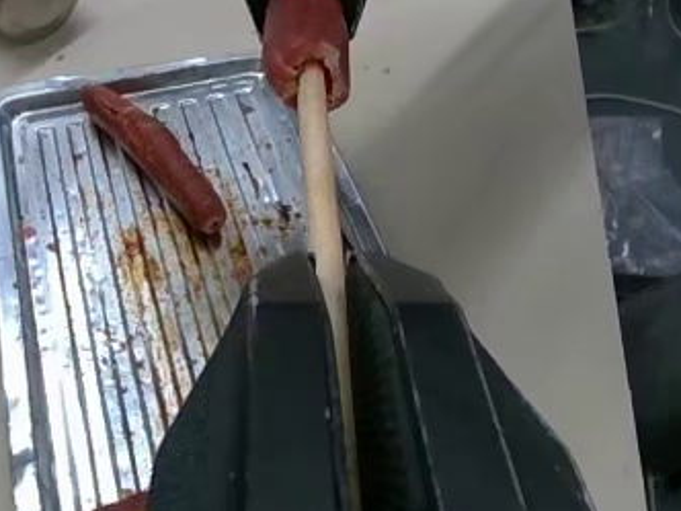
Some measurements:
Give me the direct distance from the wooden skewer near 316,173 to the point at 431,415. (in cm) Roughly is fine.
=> About 5 cm
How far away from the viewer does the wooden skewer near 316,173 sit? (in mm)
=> About 110 mm
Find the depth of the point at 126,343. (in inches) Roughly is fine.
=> About 11 in
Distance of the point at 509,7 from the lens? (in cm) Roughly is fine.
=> About 40 cm
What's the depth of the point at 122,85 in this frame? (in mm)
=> About 340 mm
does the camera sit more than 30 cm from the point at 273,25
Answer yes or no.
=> No
